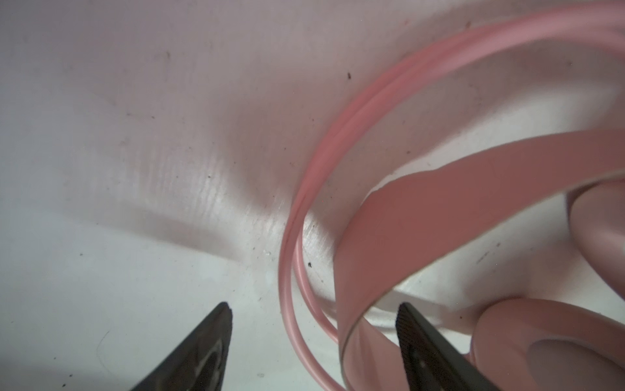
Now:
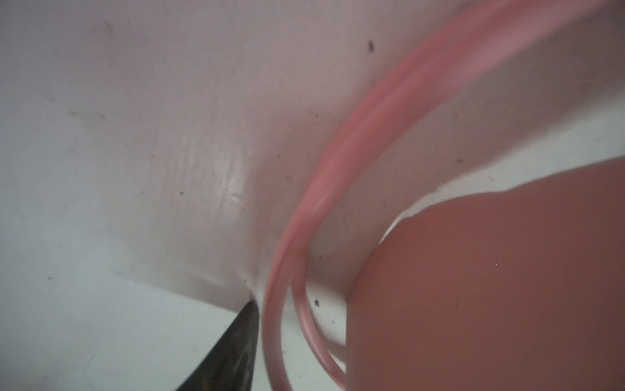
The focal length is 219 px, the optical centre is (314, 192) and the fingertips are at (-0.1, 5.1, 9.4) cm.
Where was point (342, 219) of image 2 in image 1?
[329, 195]
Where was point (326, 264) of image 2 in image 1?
[317, 229]
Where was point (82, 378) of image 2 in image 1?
[93, 355]
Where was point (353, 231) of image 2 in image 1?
[337, 203]
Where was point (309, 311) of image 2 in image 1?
[303, 271]
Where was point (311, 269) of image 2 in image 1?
[307, 235]
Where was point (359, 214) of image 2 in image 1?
[341, 191]
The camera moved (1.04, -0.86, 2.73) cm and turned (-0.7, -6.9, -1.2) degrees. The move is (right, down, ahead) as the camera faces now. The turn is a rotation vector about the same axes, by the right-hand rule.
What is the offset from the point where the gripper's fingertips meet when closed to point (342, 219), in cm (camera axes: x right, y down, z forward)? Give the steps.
In image 1: (329, 195)
Lens distortion: small
With the camera's turn undone = (329, 195) rotated by (0.7, 6.9, 1.2) degrees = (356, 193)
Shift in y = 193 - 219 = -26 px
Pixels from centre = 193 - 192 = 1 px
Depth = (focal length * move down - pixels from centre * move ahead) / shift = (219 * (-0.86) - 1 * 2.73) / (-26) = (-188.34 - 2.73) / (-26) = -191.07 / (-26) = 7.3 cm
Right of the camera = (x - centre x) * depth / focal length = (342 - 314) * 7.3 / 219 = 0.9 cm
Down from the camera = (y - centre y) * depth / focal length = (219 - 192) * 7.3 / 219 = 0.9 cm
From the fingertips = (right, down, depth) - fingertips = (0.9, 0.9, 7.3) - (-0.1, 5.1, 9.4) = (1.0, -4.2, -2.1) cm
Between the fingers? no
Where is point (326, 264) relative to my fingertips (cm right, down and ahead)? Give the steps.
In image 1: (317, 229)
Lens distortion: small
With the camera's turn undone = (317, 229) rotated by (0.7, 6.9, 1.2) degrees = (343, 227)
Shift in y = 227 - 264 = -37 px
Pixels from centre = 227 - 192 = 35 px
Depth = (focal length * move down - pixels from centre * move ahead) / shift = (219 * (-0.86) - 35 * 2.73) / (-37) = (-188.34 - 95.55) / (-37) = -283.89 / (-37) = 7.7 cm
Right of the camera = (x - centre x) * depth / focal length = (326 - 314) * 7.7 / 219 = 0.4 cm
Down from the camera = (y - centre y) * depth / focal length = (264 - 192) * 7.7 / 219 = 2.5 cm
From the fingertips = (right, down, depth) - fingertips = (0.4, 2.5, 7.7) - (-0.1, 5.1, 9.4) = (0.5, -2.6, -1.7) cm
Between the fingers? no
